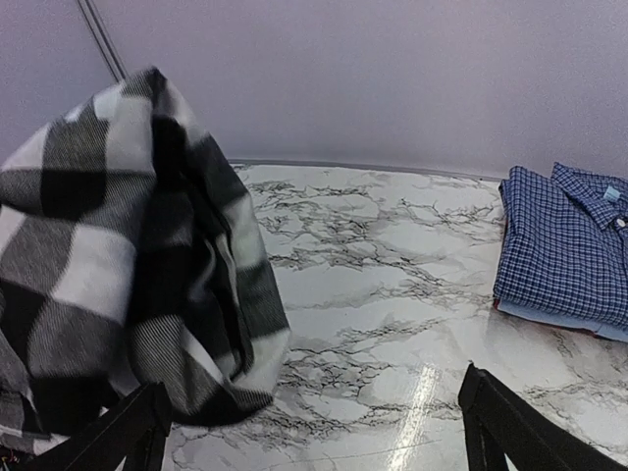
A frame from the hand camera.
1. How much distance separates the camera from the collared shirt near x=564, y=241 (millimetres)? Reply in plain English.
The depth of the collared shirt near x=564, y=241 is 286 millimetres.
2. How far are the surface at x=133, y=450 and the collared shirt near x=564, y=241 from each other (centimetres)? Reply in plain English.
Between the surface at x=133, y=450 and the collared shirt near x=564, y=241, the distance is 39.1 centimetres.
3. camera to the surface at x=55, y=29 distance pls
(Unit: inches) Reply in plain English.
The camera is separated from the surface at x=55, y=29 by 21.2 inches.
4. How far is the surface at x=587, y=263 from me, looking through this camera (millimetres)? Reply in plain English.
The camera sees the surface at x=587, y=263 at a depth of 261 millimetres.
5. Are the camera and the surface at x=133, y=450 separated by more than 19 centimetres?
nope
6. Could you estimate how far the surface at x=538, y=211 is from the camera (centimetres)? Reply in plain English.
From the viewpoint of this photo, the surface at x=538, y=211 is 31.8 centimetres away.
